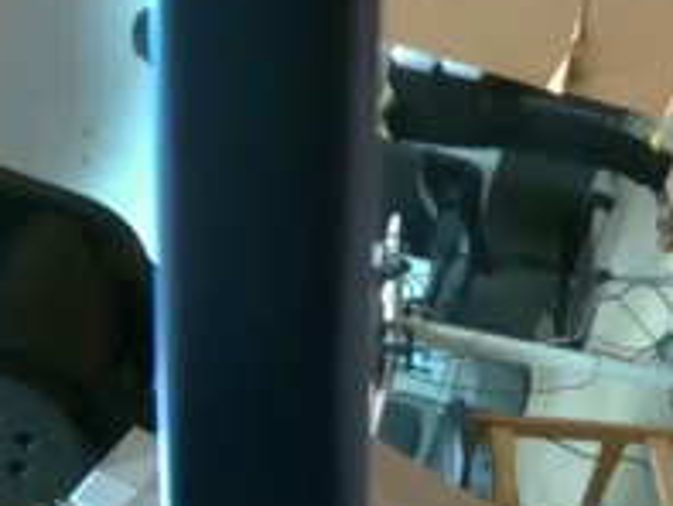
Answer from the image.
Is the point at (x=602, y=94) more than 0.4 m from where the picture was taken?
yes
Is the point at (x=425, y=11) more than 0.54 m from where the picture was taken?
yes
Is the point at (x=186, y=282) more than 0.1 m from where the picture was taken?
no
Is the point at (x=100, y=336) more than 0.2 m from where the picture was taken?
yes
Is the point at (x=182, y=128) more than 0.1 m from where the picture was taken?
no
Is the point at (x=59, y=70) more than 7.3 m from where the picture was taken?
no
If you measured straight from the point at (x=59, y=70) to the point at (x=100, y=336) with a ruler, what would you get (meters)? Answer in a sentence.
The vector from the point at (x=59, y=70) to the point at (x=100, y=336) has a length of 3.862 m.
